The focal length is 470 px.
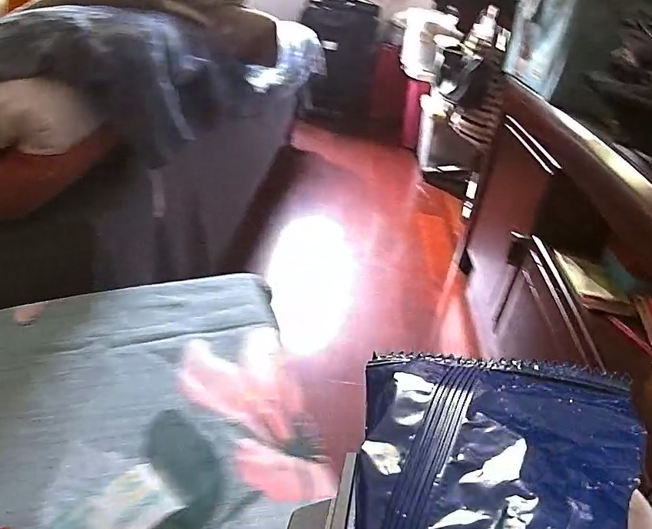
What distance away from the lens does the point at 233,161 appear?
1.06 m

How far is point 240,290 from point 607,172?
57.8 centimetres

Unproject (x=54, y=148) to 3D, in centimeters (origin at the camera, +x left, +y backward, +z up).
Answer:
(28.7, -42.9, 13.2)

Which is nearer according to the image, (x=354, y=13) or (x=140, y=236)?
(x=140, y=236)

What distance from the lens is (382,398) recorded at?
0.08 metres

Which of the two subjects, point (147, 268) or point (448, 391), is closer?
point (448, 391)

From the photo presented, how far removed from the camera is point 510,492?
0.06 meters

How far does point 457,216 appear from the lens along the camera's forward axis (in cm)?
179.8

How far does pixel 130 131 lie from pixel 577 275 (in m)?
0.76

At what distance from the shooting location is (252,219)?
5.192 feet

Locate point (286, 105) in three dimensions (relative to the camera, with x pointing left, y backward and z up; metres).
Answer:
(0.147, -1.590, 0.560)

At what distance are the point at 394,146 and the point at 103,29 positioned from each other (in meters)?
2.10

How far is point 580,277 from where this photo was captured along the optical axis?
2.563ft

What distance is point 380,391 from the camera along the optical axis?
0.279 feet

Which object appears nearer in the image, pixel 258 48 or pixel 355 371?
pixel 258 48

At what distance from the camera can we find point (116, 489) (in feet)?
0.75

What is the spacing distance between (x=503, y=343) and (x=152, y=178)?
0.81 m

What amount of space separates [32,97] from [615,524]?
56.3 centimetres

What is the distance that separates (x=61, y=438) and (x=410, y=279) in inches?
47.81

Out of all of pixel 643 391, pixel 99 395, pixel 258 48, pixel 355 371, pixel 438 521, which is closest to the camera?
pixel 438 521

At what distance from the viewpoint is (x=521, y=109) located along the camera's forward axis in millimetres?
1057

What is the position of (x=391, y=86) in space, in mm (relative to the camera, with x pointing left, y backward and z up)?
(-339, -2534, 1024)

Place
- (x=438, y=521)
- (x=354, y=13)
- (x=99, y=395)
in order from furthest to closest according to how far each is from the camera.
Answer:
(x=354, y=13) → (x=99, y=395) → (x=438, y=521)
